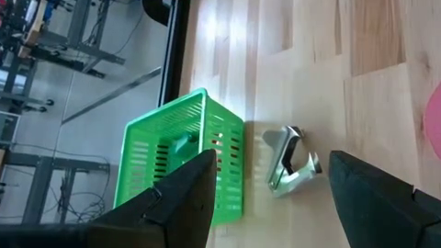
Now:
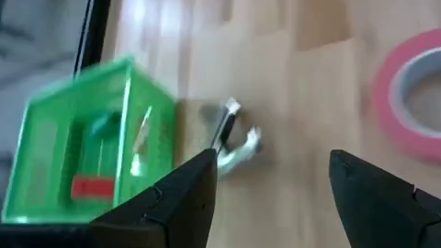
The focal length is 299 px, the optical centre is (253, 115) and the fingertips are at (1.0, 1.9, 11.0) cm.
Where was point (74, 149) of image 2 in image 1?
[162, 163]
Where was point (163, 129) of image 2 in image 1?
[234, 149]
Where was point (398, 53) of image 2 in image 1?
out of view
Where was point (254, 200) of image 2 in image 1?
[316, 218]
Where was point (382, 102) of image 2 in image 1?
[437, 126]
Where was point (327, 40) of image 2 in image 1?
[381, 65]
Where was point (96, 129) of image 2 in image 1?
[178, 148]
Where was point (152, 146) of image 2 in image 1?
[225, 163]
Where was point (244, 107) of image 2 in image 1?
[305, 129]
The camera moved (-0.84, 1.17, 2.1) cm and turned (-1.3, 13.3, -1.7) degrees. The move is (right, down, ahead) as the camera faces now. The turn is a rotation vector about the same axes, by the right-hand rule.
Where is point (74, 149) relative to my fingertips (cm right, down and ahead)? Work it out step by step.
In image 1: (162, 163)
Lens distortion: small
Corrected for the turn = (162, 163) rotated by (1.3, -13.3, 1.7) degrees = (78, 157)
Disparity in y = 157 - 149 = 8 px, too small to triangulate
Depth ~ 29.5 cm
Right of the camera = (x - centre x) * depth / focal length = (74 - 253) * 29.5 / 299 = -17.7 cm
Down from the camera = (y - centre y) * depth / focal length = (149 - 115) * 29.5 / 299 = 3.4 cm
Offset = (right, down, depth) - fingertips = (-17.7, 3.4, 29.5) - (1.0, 1.9, 11.0) = (-18.7, 1.5, 18.5) cm
Would closing now pinch that exact spot? no
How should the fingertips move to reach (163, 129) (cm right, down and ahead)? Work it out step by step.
In image 1: (234, 149)
Lens distortion: small
Corrected for the turn = (234, 149) rotated by (1.3, -13.3, 1.7) degrees = (161, 142)
Disparity in y = 142 - 129 = 13 px
Pixels from centre = 142 - 115 = 27 px
Depth = (focal length * move down - pixels from centre * move ahead) / disparity = (299 * 1.17 - 27 * 2.1) / 13 = (349.83 - 56.7) / 13 = 293.13 / 13 = 22.5 cm
Right of the camera = (x - centre x) * depth / focal length = (163 - 253) * 22.5 / 299 = -6.8 cm
Down from the camera = (y - centre y) * depth / focal length = (129 - 115) * 22.5 / 299 = 1.1 cm
Offset = (right, down, depth) - fingertips = (-6.8, 1.1, 22.5) - (1.0, 1.9, 11.0) = (-7.8, -0.8, 11.5) cm
Would closing now pinch that exact spot? no
